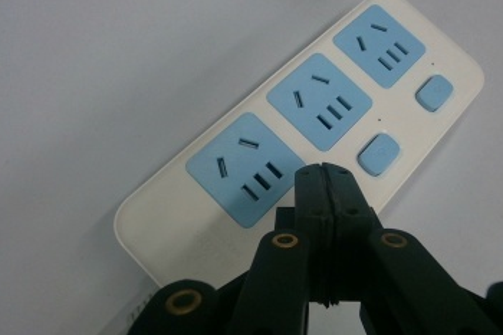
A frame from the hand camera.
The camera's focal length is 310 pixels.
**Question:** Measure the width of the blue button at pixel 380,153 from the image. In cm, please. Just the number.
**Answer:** 1.2

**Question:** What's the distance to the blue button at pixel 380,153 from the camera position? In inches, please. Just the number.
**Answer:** 5.0

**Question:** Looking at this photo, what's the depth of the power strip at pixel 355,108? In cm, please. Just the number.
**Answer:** 13.2

